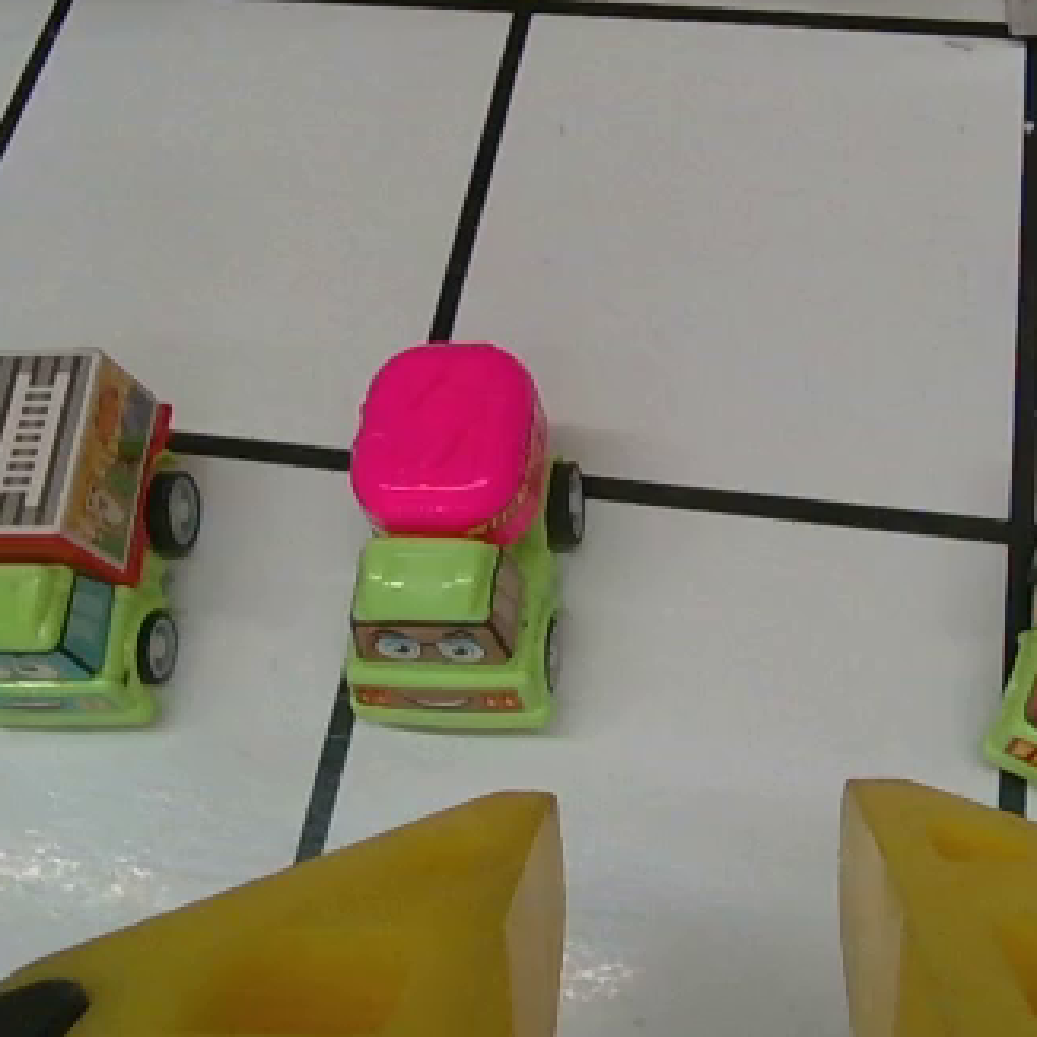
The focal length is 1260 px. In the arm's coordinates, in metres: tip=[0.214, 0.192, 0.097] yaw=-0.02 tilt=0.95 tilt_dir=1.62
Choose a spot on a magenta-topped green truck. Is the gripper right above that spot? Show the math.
Magenta-topped green truck: pixel (453, 523)
Going straight down, the gripper lands at: (762, 946)
Error right in the picture ≈ -0.038 m
Error up in the picture ≈ 0.051 m
Picture right, in the arm's axes = (cos(yaw), sin(yaw)) = (cos(-0.02), sin(-0.02)) = (1.000, -0.020)
Picture up, in the arm's axes = (-sin(yaw), cos(yaw)) = (0.020, 1.000)
Move = error right × picture right + error up × picture up = -0.038 × (1.000, -0.020) + 0.051 × (0.020, 1.000) = (-0.037, 0.052) m
New position = tip + move = (0.214, 0.192) + (-0.037, 0.052) = (0.177, 0.244) m
Length of the move = √((-0.037)² + 0.052²) = 0.064 m
Lined up (within 0.02 m)? 0.064 ≥ 0.02, so no
